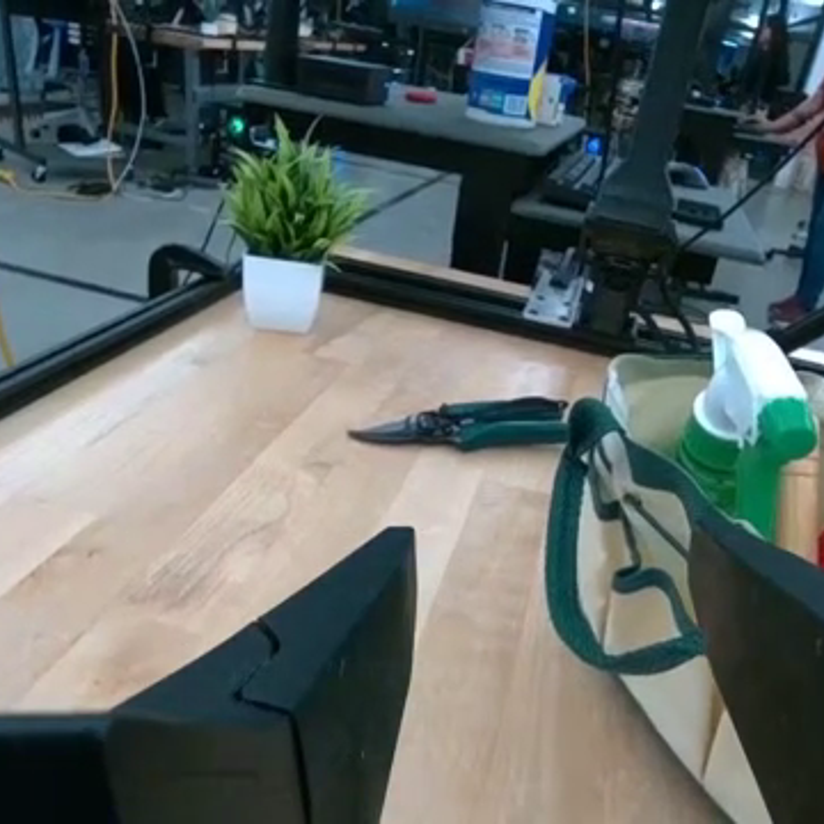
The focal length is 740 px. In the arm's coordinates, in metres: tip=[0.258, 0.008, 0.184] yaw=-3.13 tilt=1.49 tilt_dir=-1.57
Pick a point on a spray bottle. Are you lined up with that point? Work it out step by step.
Spray bottle: at (751, 424)
Where the gripper would land if it went straight down: below the picture
Offset right in the picture ≈ 0.080 m
Offset up in the picture ≈ 0.121 m
Picture right, in the arm's axes = (cos(yaw), sin(yaw)) = (cos(-3.13), sin(-3.13)) = (-1.000, -0.012)
Picture up, in the arm's axes = (-sin(yaw), cos(yaw)) = (0.012, -1.000)
Move = offset right · picture right + offset up · picture up = 0.080 · (-1.000, -0.012) + 0.121 · (0.012, -1.000) = (-0.079, -0.122) m
New position = tip + move = (0.258, 0.008) + (-0.079, -0.122) = (0.179, -0.114) m
Distance to move = √((-0.079)² + (-0.122)²) = 0.145 m
Lined up (within 0.02 m)? 0.145 ≥ 0.02, so no
